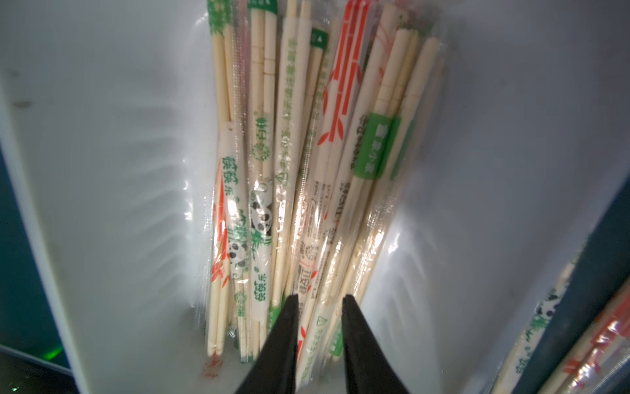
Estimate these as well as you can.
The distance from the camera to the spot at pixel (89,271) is 99 mm.
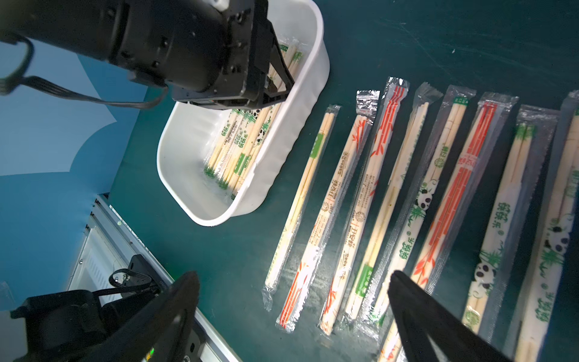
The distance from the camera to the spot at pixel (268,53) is 153 mm.
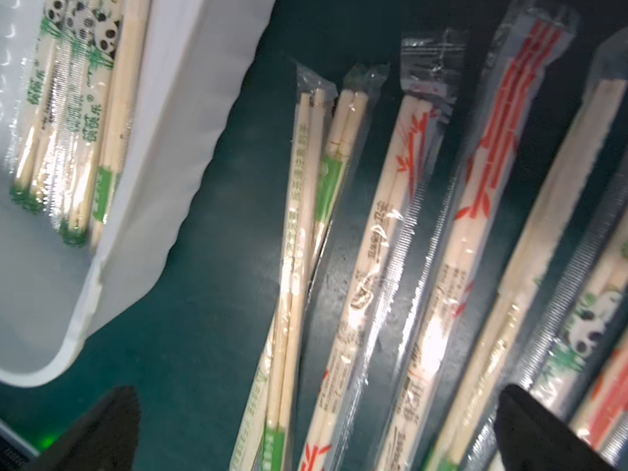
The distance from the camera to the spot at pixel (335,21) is 149 mm.
